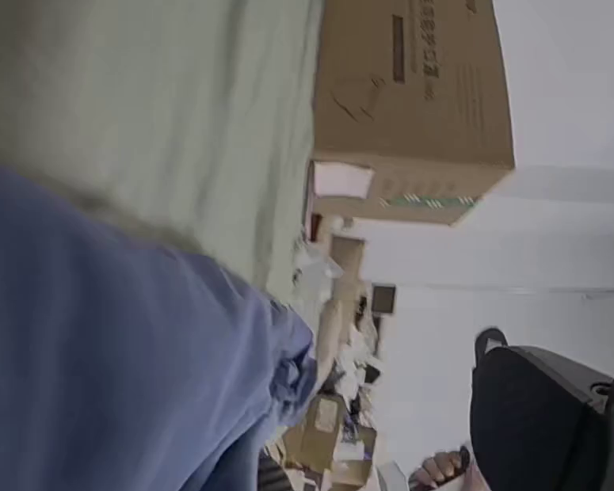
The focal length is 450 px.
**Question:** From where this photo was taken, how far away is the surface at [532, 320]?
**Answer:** It's roughly 136.9in from the lens.

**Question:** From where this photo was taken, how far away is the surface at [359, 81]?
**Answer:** It's roughly 40.4in from the lens.

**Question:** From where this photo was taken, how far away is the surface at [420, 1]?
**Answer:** It's roughly 42.6in from the lens.

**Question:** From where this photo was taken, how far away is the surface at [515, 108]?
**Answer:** It's roughly 70.5in from the lens.

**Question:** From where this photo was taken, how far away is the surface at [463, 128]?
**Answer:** It's roughly 39.5in from the lens.

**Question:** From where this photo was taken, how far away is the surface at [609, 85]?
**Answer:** It's roughly 59.4in from the lens.

